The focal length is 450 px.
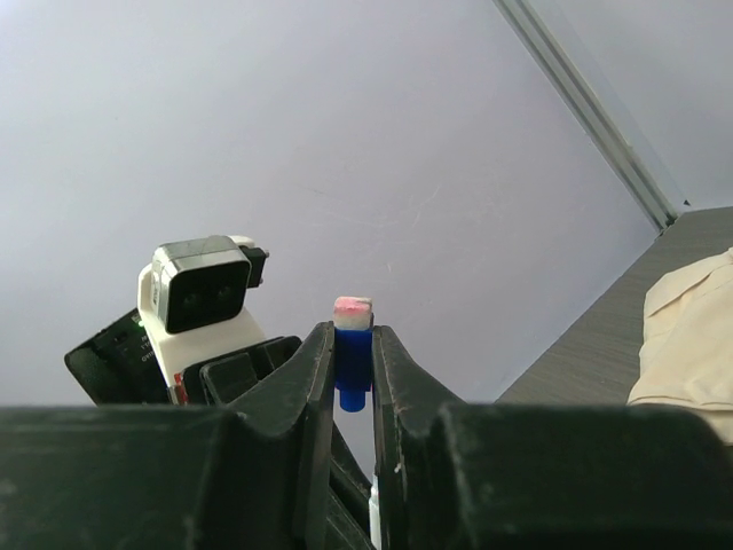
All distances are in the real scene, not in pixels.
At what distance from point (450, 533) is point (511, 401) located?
681 mm

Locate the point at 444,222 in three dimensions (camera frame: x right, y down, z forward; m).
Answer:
(0.138, -0.094, 0.737)

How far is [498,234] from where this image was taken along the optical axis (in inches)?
29.77

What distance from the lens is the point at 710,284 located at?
498 mm

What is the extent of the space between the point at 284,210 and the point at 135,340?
444 mm

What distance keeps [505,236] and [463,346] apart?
7.82 inches

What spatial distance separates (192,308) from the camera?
0.732 feet

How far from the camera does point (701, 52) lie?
1.908 ft

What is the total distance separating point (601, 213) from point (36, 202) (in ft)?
2.94

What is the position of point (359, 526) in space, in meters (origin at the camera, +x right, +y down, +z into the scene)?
(-0.001, 0.097, 0.177)

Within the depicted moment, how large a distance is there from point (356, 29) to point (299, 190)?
0.876 feet

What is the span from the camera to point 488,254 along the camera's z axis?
0.76 m

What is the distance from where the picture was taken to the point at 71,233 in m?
0.63

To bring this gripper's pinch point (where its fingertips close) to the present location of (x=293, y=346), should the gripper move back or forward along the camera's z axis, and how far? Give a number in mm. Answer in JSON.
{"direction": "forward", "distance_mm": 82}

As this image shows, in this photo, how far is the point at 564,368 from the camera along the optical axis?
0.64 m

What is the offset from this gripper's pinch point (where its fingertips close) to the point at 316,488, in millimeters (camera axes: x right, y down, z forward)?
(-6, 20, -68)

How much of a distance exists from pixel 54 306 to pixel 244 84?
42.1 cm

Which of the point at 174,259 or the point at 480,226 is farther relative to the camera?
the point at 480,226

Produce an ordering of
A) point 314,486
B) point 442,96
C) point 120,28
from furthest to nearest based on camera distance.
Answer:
point 442,96
point 120,28
point 314,486

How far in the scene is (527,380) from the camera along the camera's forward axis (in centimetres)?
67.8

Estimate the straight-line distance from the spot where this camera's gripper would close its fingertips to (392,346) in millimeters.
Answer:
33

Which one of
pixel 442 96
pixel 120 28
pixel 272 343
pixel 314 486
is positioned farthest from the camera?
pixel 442 96

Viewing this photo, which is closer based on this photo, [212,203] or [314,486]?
[314,486]

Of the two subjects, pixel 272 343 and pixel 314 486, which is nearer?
pixel 314 486

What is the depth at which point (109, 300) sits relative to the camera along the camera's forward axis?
2.113ft

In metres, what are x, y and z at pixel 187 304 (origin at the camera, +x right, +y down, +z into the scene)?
(-0.084, 0.012, 0.218)

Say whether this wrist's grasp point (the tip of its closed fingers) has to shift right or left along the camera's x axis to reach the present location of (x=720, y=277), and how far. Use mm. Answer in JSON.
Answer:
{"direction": "right", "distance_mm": 400}
